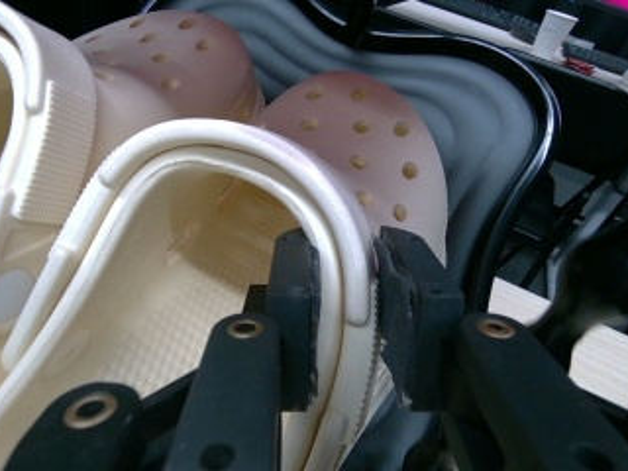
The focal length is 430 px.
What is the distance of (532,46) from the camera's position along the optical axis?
114.6cm

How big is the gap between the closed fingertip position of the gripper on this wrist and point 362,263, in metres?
0.019

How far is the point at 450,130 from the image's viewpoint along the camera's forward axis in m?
0.260

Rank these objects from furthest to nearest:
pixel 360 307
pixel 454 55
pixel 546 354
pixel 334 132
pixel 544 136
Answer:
pixel 454 55 → pixel 544 136 → pixel 334 132 → pixel 360 307 → pixel 546 354

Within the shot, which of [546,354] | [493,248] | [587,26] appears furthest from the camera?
[587,26]

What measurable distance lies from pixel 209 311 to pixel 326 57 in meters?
0.195

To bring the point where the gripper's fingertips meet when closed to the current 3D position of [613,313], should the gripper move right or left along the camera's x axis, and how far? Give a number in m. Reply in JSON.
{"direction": "right", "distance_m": 0.051}

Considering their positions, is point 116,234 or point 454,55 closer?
point 116,234

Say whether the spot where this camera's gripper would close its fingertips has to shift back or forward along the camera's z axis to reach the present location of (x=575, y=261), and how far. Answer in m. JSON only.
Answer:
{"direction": "back", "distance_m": 0.027}

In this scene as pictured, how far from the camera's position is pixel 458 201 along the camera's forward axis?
24.2 cm

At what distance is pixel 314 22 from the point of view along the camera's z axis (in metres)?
0.294

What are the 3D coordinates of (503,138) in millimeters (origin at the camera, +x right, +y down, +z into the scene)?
(114, -59, 257)

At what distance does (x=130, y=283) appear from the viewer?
0.137 m

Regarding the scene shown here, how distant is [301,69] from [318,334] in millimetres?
226

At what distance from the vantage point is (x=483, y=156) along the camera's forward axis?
9.96 inches

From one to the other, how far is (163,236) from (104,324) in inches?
1.34

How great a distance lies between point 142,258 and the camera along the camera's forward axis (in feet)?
0.442

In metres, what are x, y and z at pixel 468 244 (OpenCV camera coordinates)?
(0.081, 0.005, 0.226)

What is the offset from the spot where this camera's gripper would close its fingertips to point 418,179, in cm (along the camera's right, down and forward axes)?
(3.4, -2.8, 5.6)

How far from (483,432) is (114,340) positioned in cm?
11.6

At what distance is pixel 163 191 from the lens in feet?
0.382

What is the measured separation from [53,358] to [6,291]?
19 mm

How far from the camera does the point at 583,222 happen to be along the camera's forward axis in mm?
1609

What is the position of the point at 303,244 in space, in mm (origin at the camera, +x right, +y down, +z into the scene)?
(-2, 2, 95)

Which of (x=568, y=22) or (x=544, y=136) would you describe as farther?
(x=568, y=22)

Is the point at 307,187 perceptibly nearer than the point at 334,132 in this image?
Yes

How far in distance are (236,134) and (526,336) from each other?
0.070 meters
